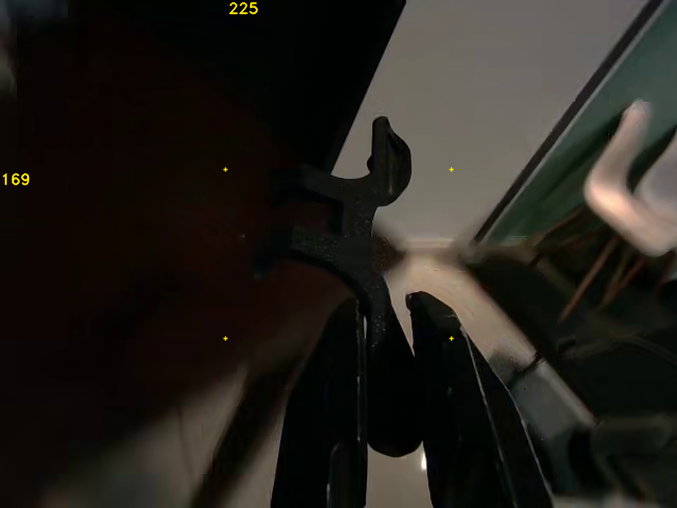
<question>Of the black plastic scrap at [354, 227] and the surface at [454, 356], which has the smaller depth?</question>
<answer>the surface at [454, 356]</answer>
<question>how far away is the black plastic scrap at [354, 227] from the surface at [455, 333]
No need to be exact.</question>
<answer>5 centimeters</answer>
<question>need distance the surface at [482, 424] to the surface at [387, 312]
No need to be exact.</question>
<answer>4 centimeters</answer>
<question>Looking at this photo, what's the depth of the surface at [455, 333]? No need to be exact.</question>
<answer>9 centimeters</answer>
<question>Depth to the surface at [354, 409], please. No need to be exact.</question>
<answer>7 centimeters</answer>
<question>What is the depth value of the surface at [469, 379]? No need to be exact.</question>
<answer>8 centimeters</answer>
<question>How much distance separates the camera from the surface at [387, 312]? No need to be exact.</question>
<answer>11 centimeters</answer>
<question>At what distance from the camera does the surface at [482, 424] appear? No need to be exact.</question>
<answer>7 centimeters</answer>
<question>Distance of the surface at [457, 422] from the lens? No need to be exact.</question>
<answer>7 centimeters</answer>
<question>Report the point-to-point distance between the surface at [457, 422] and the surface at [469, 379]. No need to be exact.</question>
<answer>1 centimeter</answer>
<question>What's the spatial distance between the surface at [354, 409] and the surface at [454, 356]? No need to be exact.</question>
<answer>2 centimeters</answer>
